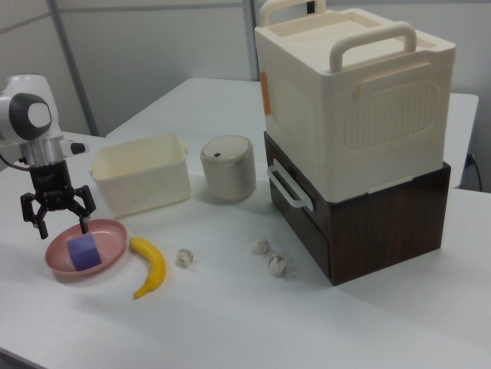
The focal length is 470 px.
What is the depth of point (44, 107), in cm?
90.4
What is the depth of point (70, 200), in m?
1.004
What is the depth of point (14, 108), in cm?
83.8
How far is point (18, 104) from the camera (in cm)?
84.4
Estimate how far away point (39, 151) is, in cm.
94.4
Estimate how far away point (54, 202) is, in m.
1.003
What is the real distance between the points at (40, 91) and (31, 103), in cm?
7.4
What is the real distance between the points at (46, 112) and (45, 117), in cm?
1.1
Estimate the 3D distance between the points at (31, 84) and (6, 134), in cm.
12.4
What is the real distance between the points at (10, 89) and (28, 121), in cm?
8.1
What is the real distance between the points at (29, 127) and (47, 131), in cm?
8.8
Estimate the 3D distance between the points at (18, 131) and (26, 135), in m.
0.018
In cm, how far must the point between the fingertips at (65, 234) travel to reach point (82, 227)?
4.9
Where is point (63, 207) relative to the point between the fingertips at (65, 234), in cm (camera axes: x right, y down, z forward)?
0.6, -6.1, -2.7
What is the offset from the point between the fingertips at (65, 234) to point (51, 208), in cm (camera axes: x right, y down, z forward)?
-2.1, -5.9, -2.6
